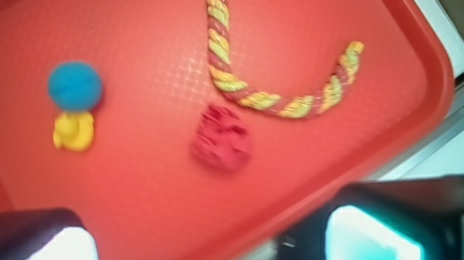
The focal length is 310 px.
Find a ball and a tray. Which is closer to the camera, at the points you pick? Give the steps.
Ball: pixel (73, 84), depth ≈ 22.4 cm
Tray: pixel (113, 0), depth ≈ 25.9 cm
Compare the depths: 22.4 < 25.9
Closer: ball
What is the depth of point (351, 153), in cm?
25.7
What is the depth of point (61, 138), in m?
0.235
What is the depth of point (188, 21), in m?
0.262
